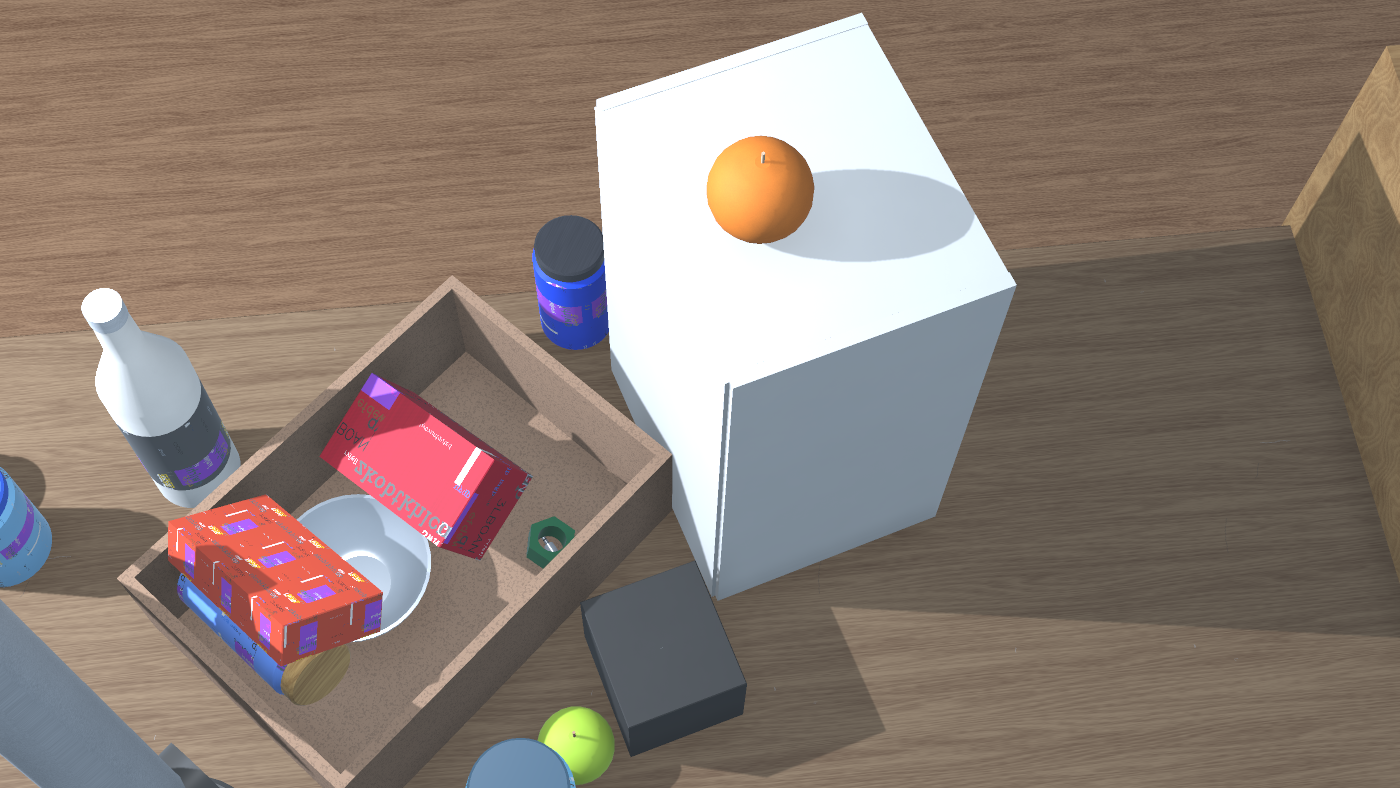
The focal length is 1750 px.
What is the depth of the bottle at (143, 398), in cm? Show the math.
Physical size ≈ 7.4 cm
Edges: (113, 419), (192, 367)
Size in pixels = √((192 - 113)² + (419 - 367)²) = 95 px
Distance = focal length × physical size / size in pixels = 1750 × 7.4 / 95 = 136.3 cm
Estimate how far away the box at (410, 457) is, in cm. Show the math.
Physical size ≈ 16.8 cm
Edges: (346, 413), (503, 523)
Size in pixels = √((503 - 346)² + (523 - 413)²) = 192 px
Distance = focal length × physical size / size in pixels = 1750 × 16.8 / 192 = 153.1 cm
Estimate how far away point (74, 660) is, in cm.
150.3
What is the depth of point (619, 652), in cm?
142.2
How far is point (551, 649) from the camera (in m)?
1.514
